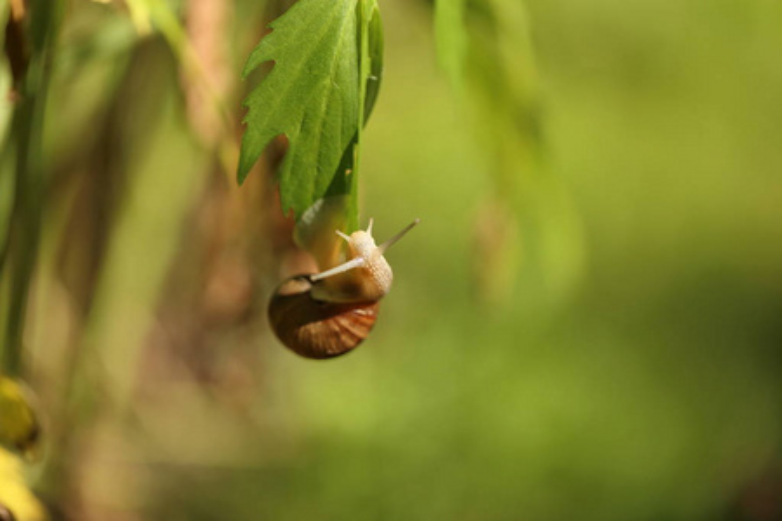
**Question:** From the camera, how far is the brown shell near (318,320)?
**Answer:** 24.3 centimeters

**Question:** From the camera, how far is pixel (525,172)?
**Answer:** 31.5 centimeters

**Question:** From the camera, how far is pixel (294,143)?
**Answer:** 20.8 centimeters

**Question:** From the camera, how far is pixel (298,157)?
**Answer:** 20.9 centimeters

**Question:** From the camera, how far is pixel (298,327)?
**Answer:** 24.4 centimeters

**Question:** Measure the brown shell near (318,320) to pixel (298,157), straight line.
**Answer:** 4.3 centimeters

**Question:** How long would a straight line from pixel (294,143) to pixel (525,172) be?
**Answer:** 11.6 centimeters

